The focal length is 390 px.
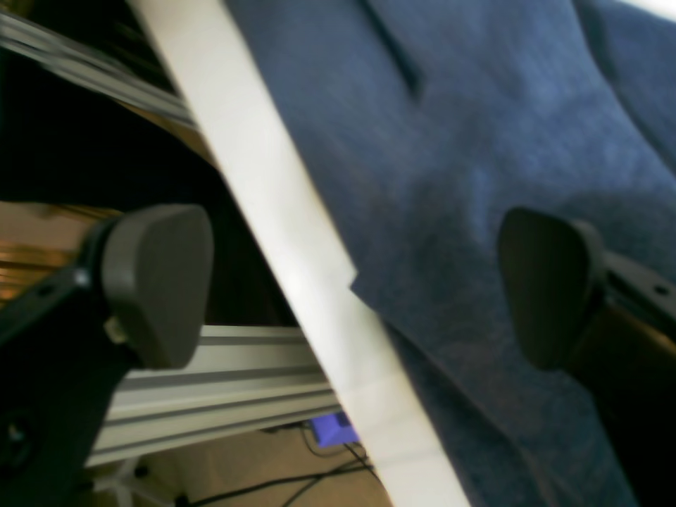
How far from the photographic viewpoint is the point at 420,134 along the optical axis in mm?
240

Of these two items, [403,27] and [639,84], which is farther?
[403,27]

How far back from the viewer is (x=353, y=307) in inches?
10.24

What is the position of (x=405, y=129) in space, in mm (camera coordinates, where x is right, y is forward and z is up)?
(44, 247, 80)

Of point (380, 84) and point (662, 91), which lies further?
point (380, 84)

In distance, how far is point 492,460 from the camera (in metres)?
0.192

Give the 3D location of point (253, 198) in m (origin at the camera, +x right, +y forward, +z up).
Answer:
(-0.074, 0.345, 0.049)

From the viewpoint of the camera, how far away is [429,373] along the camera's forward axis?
0.217 m

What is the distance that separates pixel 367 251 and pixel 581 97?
14.2cm

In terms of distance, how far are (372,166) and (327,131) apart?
5.0 cm

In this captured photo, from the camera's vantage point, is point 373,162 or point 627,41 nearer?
point 627,41

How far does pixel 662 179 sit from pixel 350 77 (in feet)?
0.661

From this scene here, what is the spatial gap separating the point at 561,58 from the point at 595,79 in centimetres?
2.1

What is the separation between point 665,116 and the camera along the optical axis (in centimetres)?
16.3

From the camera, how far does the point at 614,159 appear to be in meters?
0.171

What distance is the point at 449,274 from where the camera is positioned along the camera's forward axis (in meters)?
0.212

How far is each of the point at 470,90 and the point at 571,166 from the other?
0.074m

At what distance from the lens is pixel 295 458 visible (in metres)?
1.248

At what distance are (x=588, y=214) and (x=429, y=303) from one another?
3.53 inches

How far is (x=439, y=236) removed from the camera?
21.8cm

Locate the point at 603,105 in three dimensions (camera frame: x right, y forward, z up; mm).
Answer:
(127, 179, 71)
